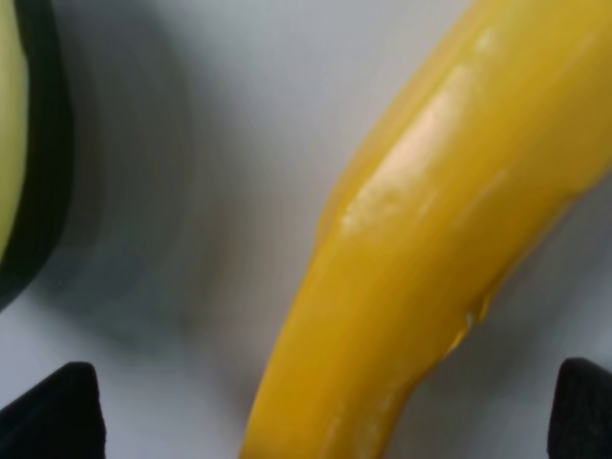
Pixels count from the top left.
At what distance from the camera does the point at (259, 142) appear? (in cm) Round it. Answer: 13 centimeters.
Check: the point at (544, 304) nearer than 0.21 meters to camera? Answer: Yes.
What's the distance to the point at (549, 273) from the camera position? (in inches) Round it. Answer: 5 inches.
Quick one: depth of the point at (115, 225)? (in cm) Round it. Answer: 14 centimeters.
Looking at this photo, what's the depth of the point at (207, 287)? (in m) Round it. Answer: 0.14 meters.
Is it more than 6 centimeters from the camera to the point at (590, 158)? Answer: Yes.
